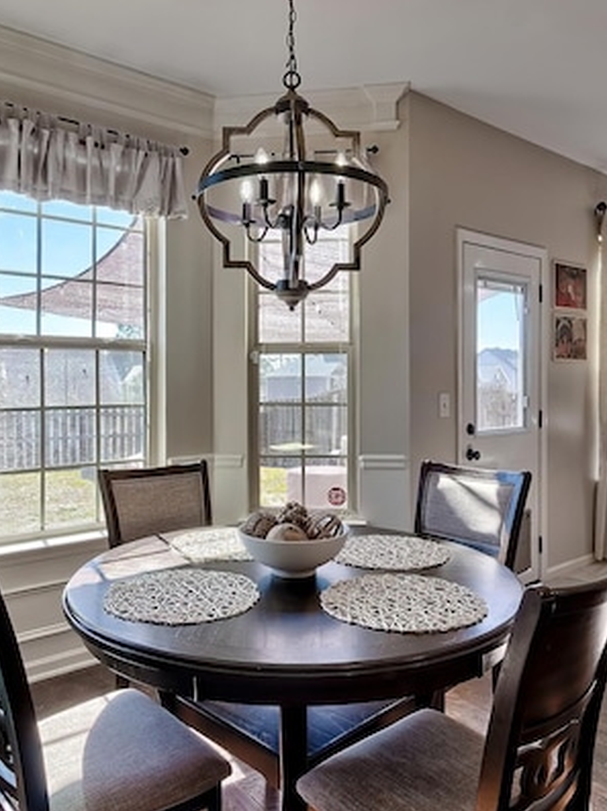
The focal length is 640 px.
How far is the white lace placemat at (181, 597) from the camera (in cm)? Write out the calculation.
Opposite edges: (104, 597), (260, 597)
True span ≈ 38.2 cm
Span in pixels = 260 − 104 = 156 px
Distance = focal length × true span / span in pixels = 640 × 38.2 / 156 = 156.7 cm
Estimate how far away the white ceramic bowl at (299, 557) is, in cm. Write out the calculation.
Opposite edges: (240, 539), (346, 540)
True span ≈ 27.1 cm
Span in pixels = √((346 − 240)² + (540 − 539)²) = 106 px
Distance = focal length × true span / span in pixels = 640 × 27.1 / 106 = 163.6 cm
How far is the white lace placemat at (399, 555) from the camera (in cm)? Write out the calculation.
Opposite edges: (339, 552), (450, 552)
True span ≈ 34.0 cm
Span in pixels = 450 − 339 = 111 px
Distance = focal length × true span / span in pixels = 640 × 34.0 / 111 = 196.0 cm
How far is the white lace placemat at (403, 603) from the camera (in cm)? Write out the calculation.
Opposite edges: (319, 604), (487, 604)
True span ≈ 39.7 cm
Span in pixels = 487 − 319 = 168 px
Distance = focal length × true span / span in pixels = 640 × 39.7 / 168 = 151.2 cm
